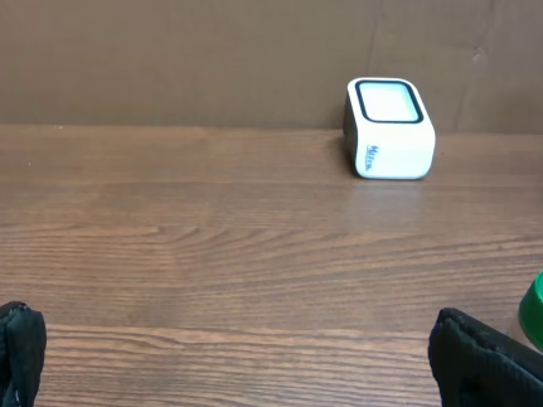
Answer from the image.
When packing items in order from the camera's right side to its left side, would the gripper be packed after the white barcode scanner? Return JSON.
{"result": "yes"}
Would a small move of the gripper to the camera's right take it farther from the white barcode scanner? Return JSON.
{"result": "no"}
